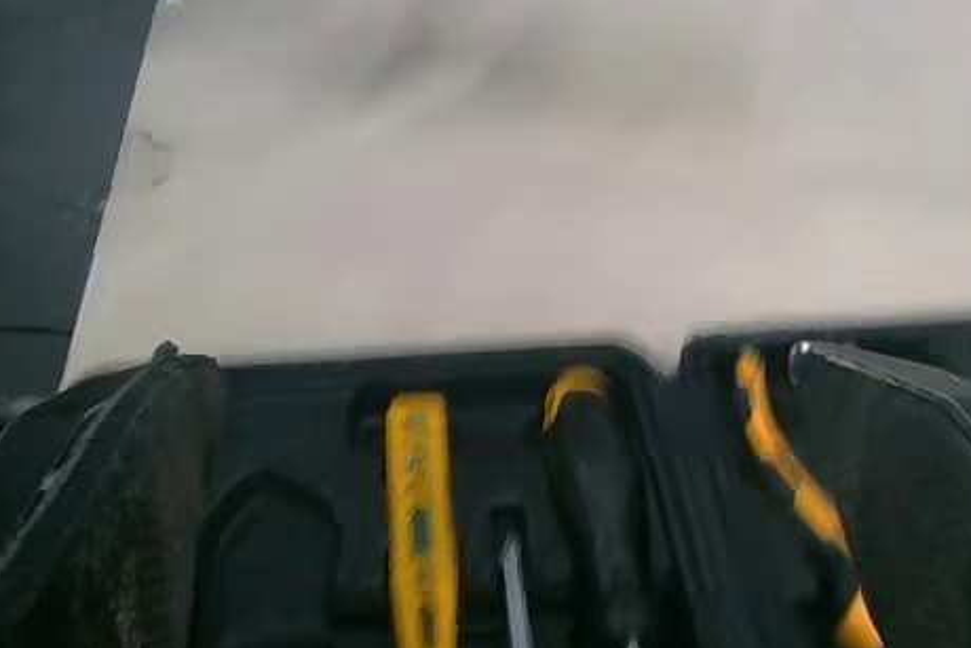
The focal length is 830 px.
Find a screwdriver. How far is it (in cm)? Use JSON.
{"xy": [416, 418], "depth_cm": 24.7}
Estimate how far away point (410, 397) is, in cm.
25.6
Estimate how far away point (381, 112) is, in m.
0.41
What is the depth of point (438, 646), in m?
0.20
